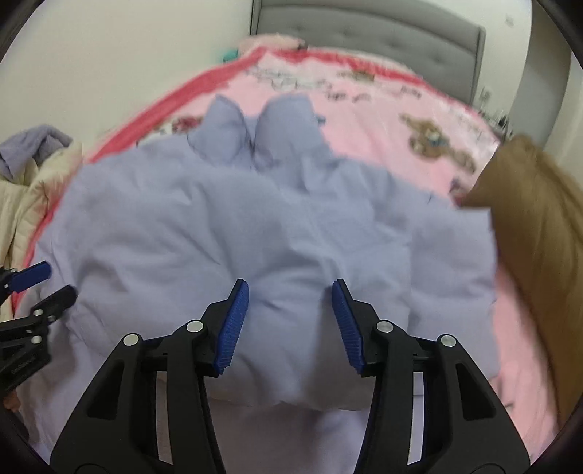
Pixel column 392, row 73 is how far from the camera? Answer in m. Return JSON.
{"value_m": 0.781}

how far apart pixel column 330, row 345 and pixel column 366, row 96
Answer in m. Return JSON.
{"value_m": 0.655}

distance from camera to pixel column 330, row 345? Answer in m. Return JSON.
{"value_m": 0.108}

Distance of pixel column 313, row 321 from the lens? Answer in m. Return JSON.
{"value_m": 0.115}

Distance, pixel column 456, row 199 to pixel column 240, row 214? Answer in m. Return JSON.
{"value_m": 0.315}

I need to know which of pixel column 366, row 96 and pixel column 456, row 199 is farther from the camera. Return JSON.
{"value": "pixel column 366, row 96"}

